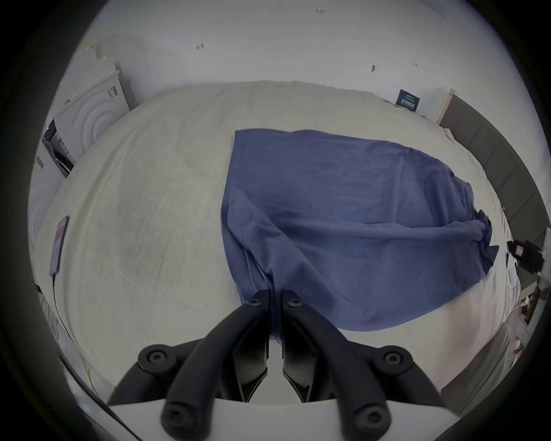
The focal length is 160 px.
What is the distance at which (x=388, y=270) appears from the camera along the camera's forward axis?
16.2 cm

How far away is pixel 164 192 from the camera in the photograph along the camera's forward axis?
21.6 cm

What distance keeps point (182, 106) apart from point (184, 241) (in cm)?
55.1

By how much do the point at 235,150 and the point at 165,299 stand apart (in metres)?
0.249

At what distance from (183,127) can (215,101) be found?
0.197 meters

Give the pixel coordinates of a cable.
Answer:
(56, 299)

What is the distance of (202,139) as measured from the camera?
286 millimetres

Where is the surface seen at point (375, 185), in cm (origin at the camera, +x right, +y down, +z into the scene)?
(16.5, -6.0, 23.4)

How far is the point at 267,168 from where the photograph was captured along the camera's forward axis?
0.240m

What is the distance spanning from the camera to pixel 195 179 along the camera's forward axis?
9.03 inches

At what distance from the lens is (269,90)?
486mm

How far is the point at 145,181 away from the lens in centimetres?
23.0

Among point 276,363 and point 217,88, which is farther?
point 217,88

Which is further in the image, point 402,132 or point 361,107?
point 361,107

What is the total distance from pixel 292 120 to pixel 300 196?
23.2 cm

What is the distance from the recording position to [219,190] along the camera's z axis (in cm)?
21.9

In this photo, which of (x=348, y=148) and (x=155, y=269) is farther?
(x=348, y=148)

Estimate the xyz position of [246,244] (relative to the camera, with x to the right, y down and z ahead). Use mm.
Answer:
(-31, 24, 165)
